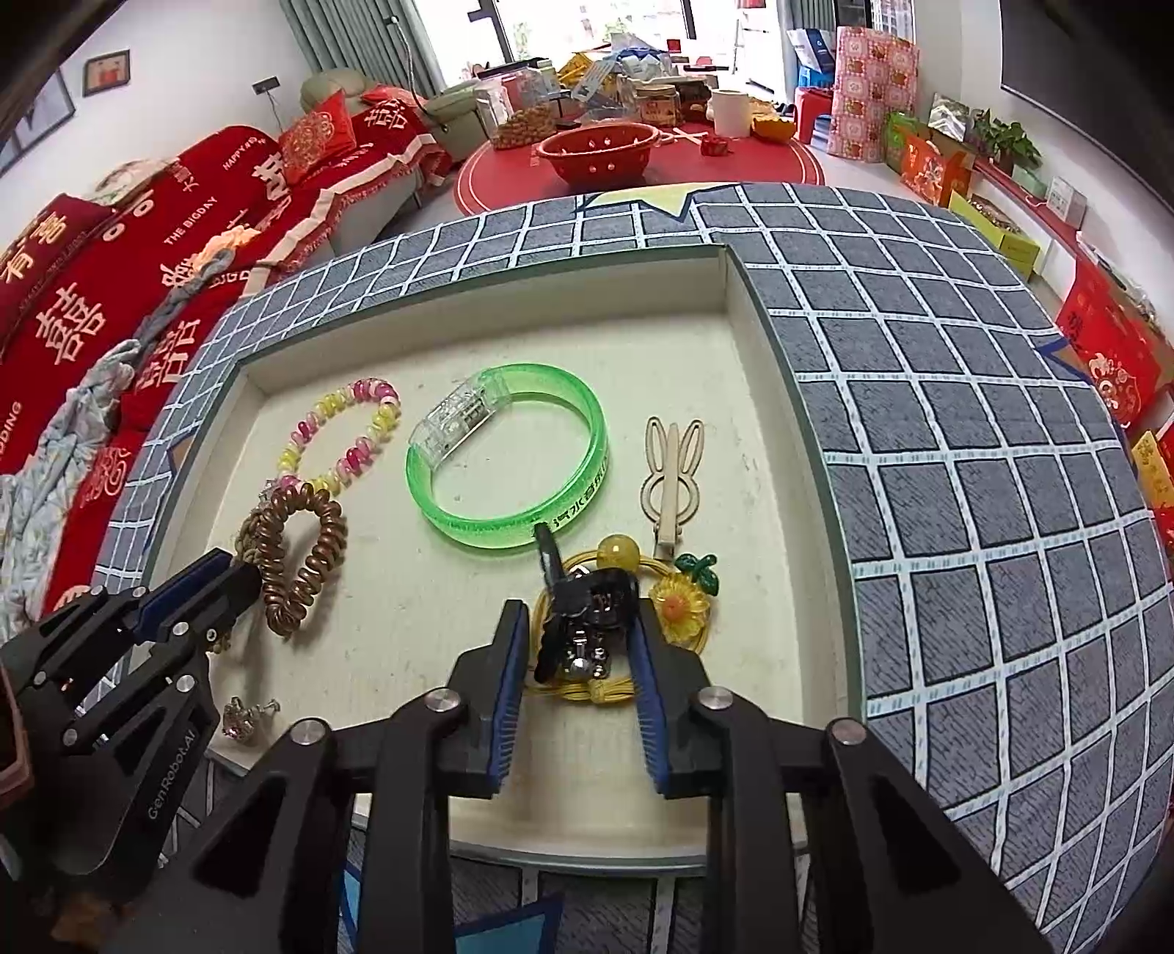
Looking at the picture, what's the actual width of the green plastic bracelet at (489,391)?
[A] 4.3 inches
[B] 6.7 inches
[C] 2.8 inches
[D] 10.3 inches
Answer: [C]
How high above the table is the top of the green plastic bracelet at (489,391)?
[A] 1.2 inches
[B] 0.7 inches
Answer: [B]
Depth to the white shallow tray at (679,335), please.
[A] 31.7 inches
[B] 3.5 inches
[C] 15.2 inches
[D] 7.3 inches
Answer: [D]
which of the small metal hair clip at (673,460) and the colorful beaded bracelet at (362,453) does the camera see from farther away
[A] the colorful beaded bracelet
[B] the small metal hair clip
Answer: [A]
